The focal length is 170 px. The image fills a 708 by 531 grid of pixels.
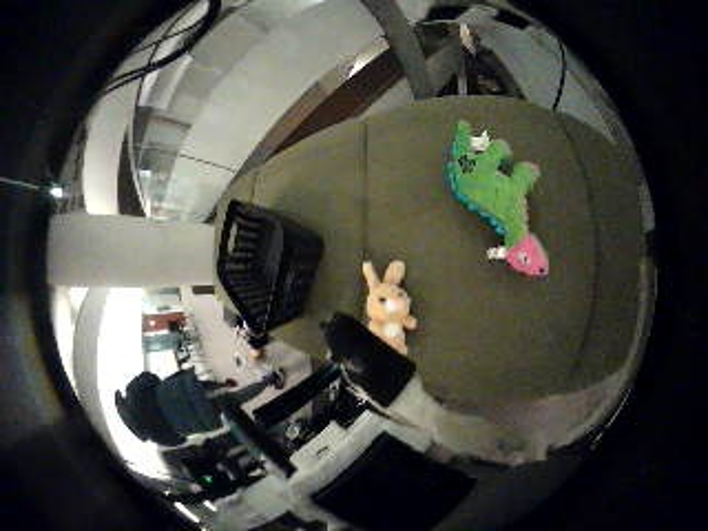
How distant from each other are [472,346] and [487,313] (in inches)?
2.91

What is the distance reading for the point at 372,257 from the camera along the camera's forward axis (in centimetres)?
37.4

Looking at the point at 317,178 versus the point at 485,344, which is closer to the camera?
the point at 485,344

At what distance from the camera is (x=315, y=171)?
1.520 ft

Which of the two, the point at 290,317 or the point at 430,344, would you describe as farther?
the point at 290,317

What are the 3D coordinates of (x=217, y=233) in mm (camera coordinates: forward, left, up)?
(897, 882, 189)

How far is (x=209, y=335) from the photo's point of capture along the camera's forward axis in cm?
282.1

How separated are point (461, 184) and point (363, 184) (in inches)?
8.88

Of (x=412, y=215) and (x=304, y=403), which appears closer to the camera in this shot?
(x=412, y=215)

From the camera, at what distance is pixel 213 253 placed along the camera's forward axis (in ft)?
3.101

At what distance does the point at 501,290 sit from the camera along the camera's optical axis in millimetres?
241

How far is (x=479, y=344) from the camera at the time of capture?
0.257 metres

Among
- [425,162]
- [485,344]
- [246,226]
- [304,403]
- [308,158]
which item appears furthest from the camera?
[246,226]

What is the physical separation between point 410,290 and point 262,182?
708mm

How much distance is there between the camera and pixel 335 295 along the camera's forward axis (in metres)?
0.422

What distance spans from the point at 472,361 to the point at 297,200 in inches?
24.63

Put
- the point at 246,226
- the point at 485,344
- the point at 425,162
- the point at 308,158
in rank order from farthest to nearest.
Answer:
the point at 246,226 > the point at 308,158 > the point at 425,162 > the point at 485,344

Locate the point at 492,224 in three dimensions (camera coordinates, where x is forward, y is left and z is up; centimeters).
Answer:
(21.4, -22.4, 6.0)

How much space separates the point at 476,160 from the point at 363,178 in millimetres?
255

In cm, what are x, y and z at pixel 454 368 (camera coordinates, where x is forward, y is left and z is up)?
(27.7, -21.5, -22.3)

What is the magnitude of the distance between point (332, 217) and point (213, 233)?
1.364 m

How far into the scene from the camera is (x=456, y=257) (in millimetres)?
286

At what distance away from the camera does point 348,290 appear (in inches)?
15.87
